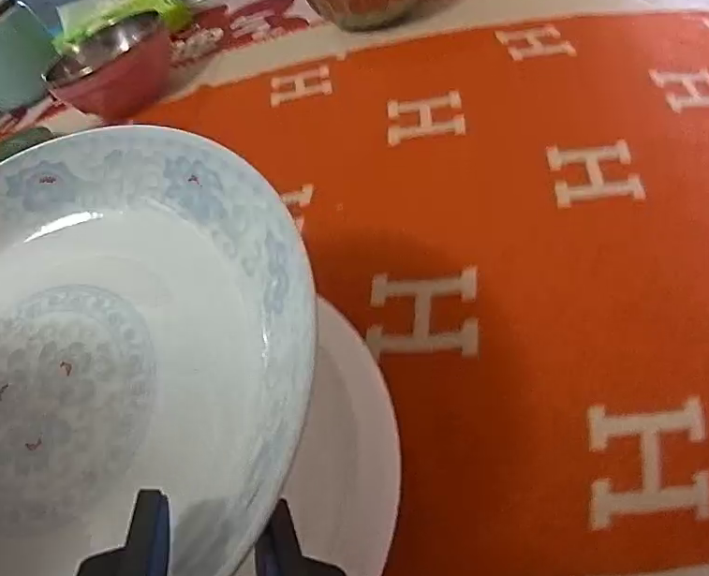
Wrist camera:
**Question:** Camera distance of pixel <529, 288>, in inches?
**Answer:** ~9.1 in

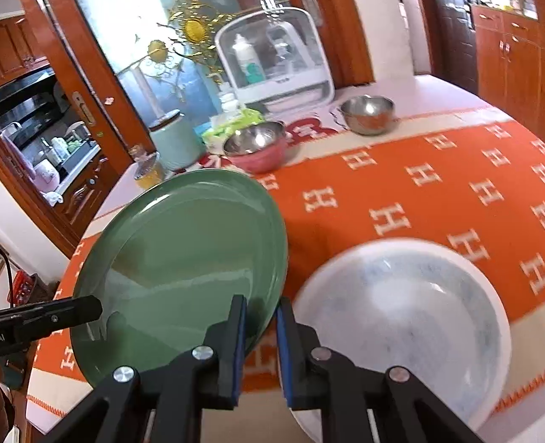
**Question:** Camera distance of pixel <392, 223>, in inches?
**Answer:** ~12.0 in

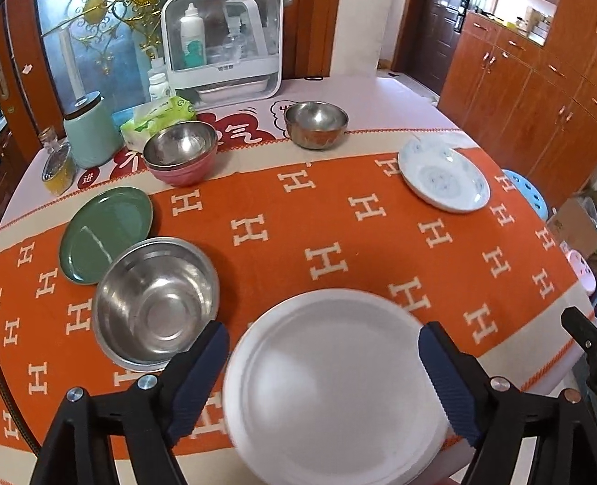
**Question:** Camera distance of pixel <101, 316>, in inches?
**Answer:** ~9.8 in

